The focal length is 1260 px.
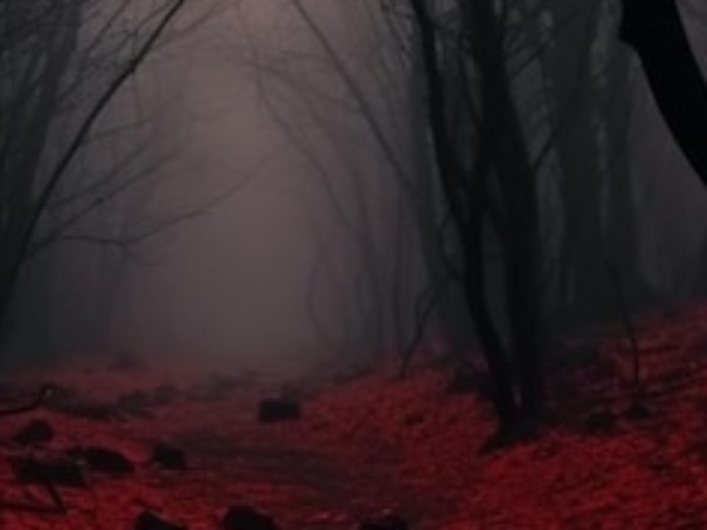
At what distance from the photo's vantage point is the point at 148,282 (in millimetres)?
55777

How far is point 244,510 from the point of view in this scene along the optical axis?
6.85m

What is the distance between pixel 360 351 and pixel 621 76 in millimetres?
13175

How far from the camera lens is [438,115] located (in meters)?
8.52

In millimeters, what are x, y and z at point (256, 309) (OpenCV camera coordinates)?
(-5712, 2632, 73647)

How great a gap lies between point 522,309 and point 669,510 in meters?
3.31

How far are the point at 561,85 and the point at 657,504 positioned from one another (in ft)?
35.0

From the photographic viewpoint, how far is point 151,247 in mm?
53758

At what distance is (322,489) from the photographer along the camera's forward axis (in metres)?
8.40

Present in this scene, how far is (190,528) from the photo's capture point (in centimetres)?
692

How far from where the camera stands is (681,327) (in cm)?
1202

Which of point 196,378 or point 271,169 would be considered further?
point 271,169

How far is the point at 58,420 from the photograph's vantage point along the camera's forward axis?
10.5m

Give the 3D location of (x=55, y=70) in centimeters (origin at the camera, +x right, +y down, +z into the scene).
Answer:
(-342, -225, 1431)

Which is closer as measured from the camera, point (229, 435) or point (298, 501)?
point (298, 501)

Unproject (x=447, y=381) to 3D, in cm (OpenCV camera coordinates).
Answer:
(90, 115, 1251)

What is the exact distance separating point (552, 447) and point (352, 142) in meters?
20.7

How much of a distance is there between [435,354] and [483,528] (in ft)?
39.9

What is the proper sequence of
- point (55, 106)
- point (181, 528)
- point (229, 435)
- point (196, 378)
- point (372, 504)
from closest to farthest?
point (181, 528)
point (372, 504)
point (229, 435)
point (55, 106)
point (196, 378)

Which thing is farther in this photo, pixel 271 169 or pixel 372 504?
pixel 271 169

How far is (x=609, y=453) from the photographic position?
23.6ft

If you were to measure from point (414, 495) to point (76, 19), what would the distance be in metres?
8.48

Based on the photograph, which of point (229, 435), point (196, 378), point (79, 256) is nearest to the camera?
point (229, 435)
